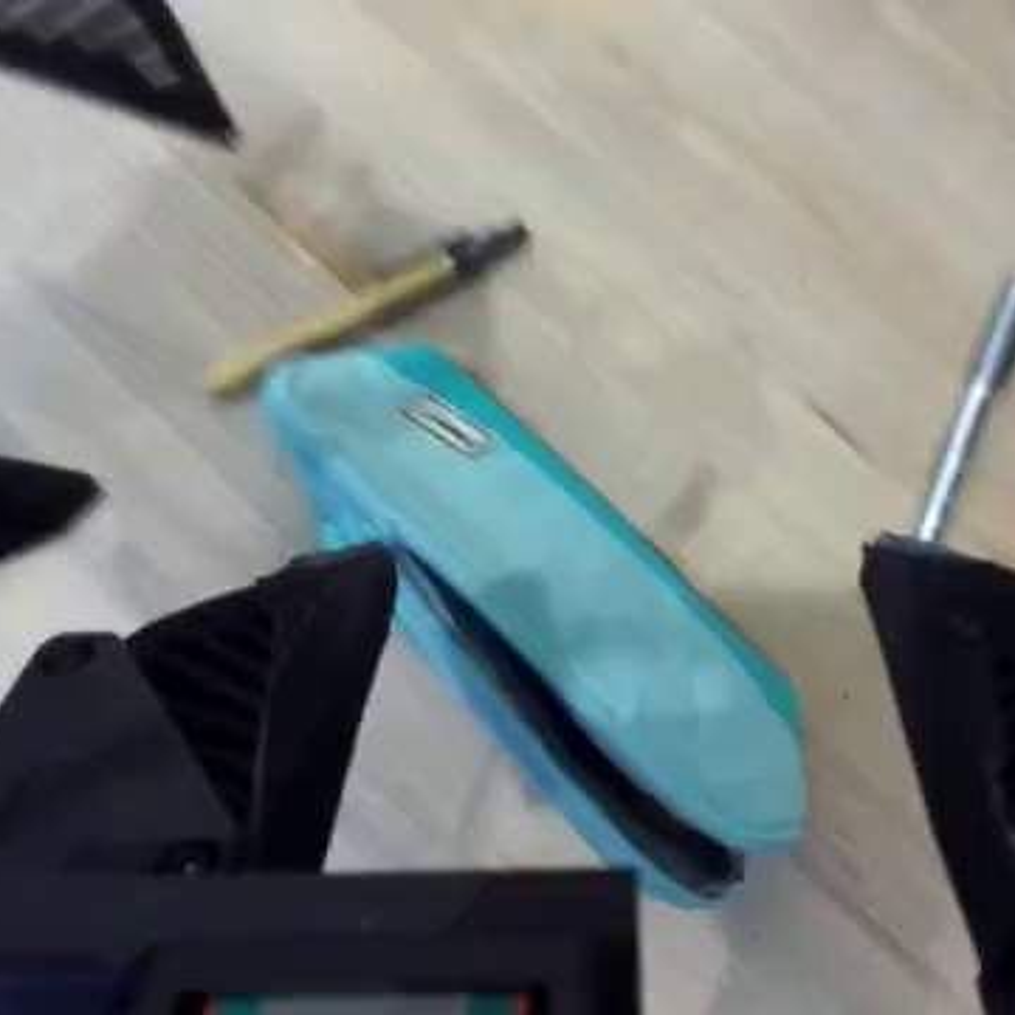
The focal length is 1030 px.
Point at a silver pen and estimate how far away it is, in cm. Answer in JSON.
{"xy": [974, 410], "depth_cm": 39.5}
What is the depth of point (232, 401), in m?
0.425
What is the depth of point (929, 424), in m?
0.404
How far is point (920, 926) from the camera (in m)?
0.387
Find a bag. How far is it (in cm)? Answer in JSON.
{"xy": [539, 621], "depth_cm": 32.0}
